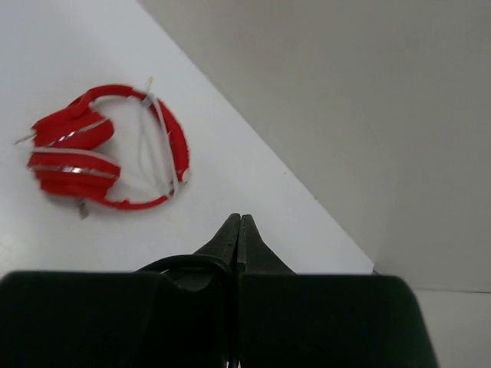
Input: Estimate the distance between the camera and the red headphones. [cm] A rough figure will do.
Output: 32 centimetres
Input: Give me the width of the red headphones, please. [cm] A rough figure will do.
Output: 19 centimetres
